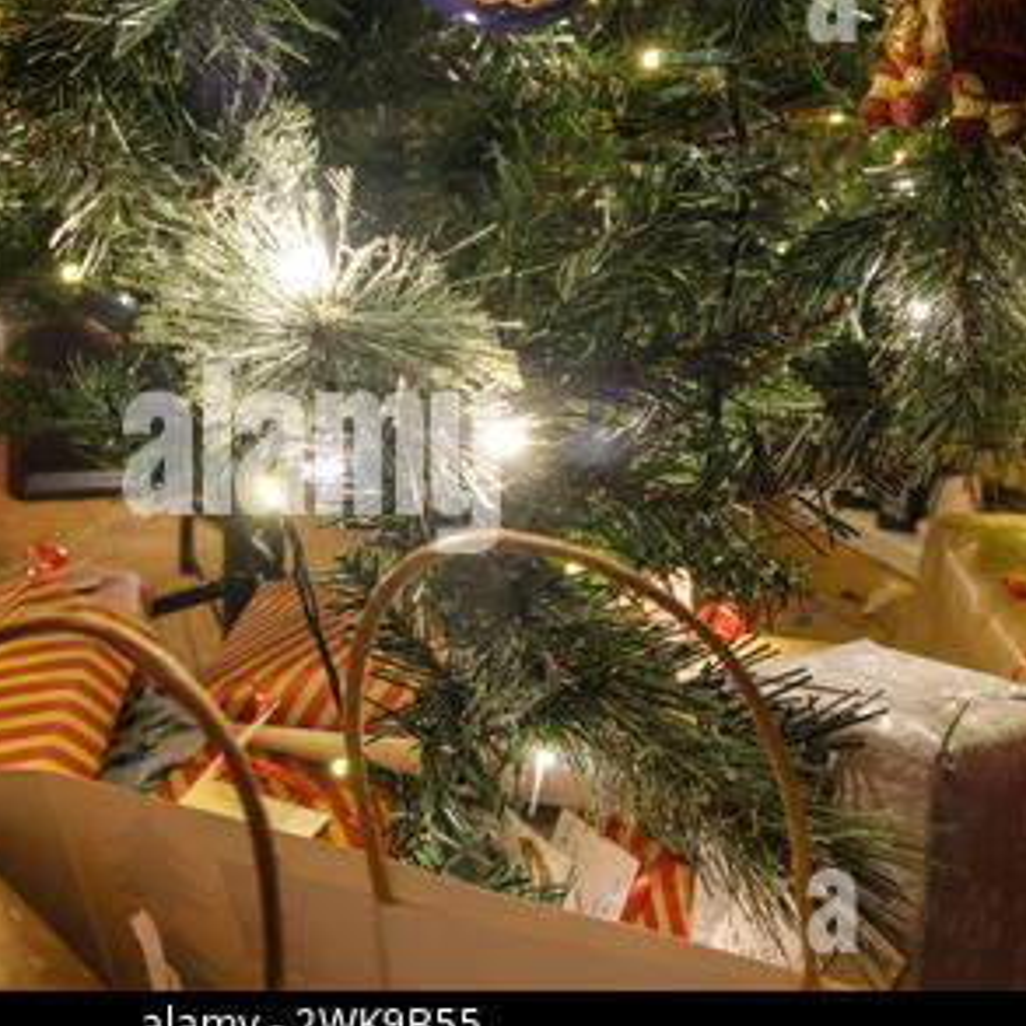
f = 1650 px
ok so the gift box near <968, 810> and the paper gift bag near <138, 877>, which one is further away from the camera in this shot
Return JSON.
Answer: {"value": "gift box"}
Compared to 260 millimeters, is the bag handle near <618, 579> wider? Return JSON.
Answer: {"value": false}
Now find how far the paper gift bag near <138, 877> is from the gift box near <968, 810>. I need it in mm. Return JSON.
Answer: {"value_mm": 347}
